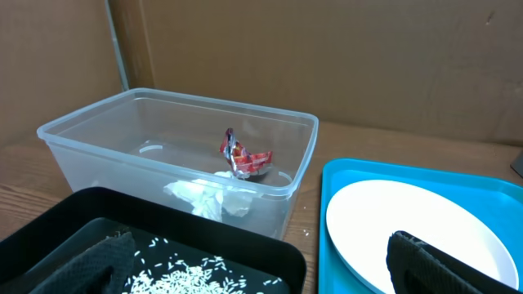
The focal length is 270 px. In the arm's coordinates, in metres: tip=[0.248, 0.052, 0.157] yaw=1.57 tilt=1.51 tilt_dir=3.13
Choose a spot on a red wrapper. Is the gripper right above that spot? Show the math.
Red wrapper: at (243, 159)
Spot straight below the gripper: below the image
Gap right in the image ≈ -0.016 m
Gap up in the image ≈ 0.218 m
Image right, in the arm's axes = (cos(yaw), sin(yaw)) = (cos(1.57), sin(1.57)) = (0.001, 1.000)
Image up, in the arm's axes = (-sin(yaw), cos(yaw)) = (-1.000, 0.001)
Move = gap right · image right + gap up · image up = -0.016 · (0.001, 1.000) + 0.218 · (-1.000, 0.001) = (-0.218, -0.016) m
Goal = tip + move = (0.248, 0.052) + (-0.218, -0.016) = (0.030, 0.036) m
Length of the move = √((-0.218)² + (-0.016)²) = 0.219 m
Lined up (within 0.02 m)? 0.219 ≥ 0.02, so no
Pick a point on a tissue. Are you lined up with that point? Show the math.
Tissue: at (204, 196)
Spot straight below the gripper: below the image
Gap right in the image ≈ -0.052 m
Gap up in the image ≈ 0.146 m
Image right, in the arm's axes = (cos(yaw), sin(yaw)) = (cos(1.57), sin(1.57)) = (0.001, 1.000)
Image up, in the arm's axes = (-sin(yaw), cos(yaw)) = (-1.000, 0.001)
Move = gap right · image right + gap up · image up = -0.052 · (0.001, 1.000) + 0.146 · (-1.000, 0.001) = (-0.146, -0.052) m
Goal = tip + move = (0.248, 0.052) + (-0.146, -0.052) = (0.102, 0.000) m
Length of the move = √((-0.146)² + (-0.052)²) = 0.155 m
Lined up (within 0.02 m)? 0.155 ≥ 0.02, so no
